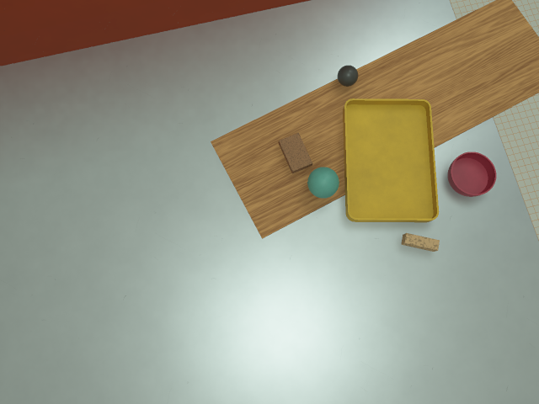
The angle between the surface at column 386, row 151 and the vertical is 90 degrees.
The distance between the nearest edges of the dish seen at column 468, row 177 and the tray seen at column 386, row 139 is 0.027 metres.
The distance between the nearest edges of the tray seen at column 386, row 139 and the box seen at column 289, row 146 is 0.061 metres.
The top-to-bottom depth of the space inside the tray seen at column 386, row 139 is 0.019 metres.
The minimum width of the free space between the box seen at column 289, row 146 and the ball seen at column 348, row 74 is 0.129 metres.
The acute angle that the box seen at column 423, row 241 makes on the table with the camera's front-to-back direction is 78 degrees.
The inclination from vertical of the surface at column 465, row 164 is 90 degrees.
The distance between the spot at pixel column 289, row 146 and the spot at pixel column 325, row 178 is 0.103 metres.
